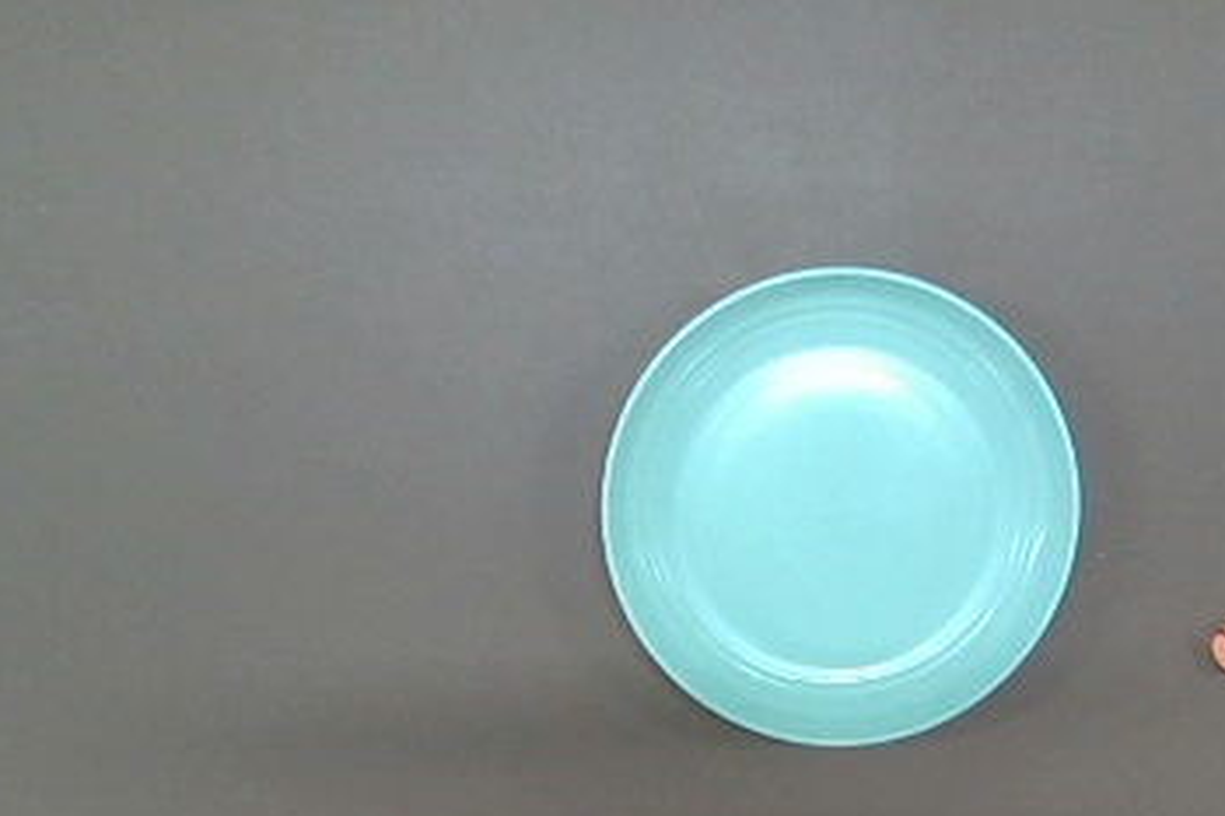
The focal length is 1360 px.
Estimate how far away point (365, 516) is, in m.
0.575
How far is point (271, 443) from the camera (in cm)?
57.0
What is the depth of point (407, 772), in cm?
59.1
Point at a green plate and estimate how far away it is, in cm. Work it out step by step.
Position in the image: (841, 478)
Edge pixels: (603, 507), (1076, 507)
Span in pixels = 1076 - 603 = 473 px
Real span ≈ 19.5 cm
Depth = focal length · real span / span in pixels = 1360 · 19.5 / 473 = 56.1 cm
